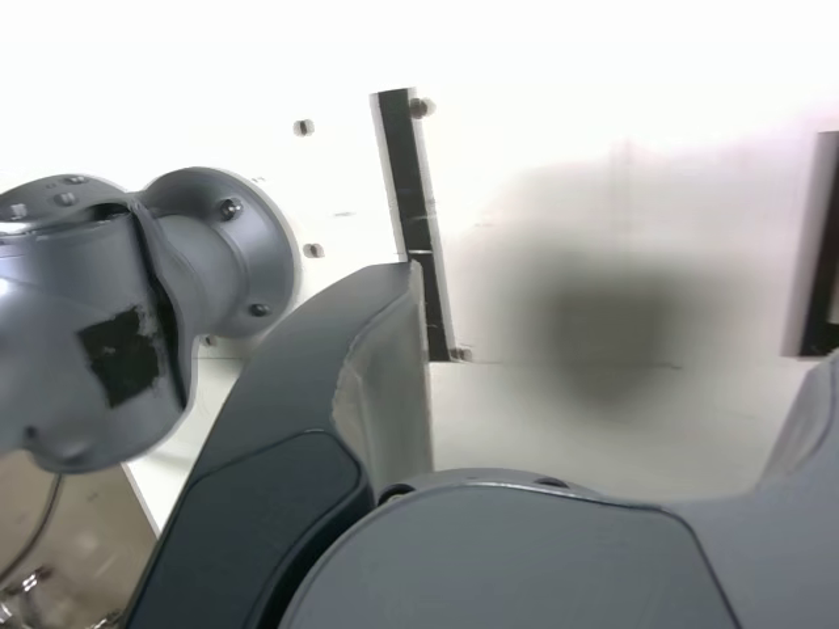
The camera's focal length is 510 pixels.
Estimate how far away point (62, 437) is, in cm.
20.5
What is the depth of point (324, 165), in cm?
26.9
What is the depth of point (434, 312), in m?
0.291
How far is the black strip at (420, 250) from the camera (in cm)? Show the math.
Real size ≈ 15.0 cm
Edge pixels: (391, 90), (440, 361)
Size in pixels = √((440 - 391)² + (361 - 90)²) = 275 px
Distance from the camera = focal length × real size / size in pixels = 510 × 15.0 / 275 = 27.8 cm
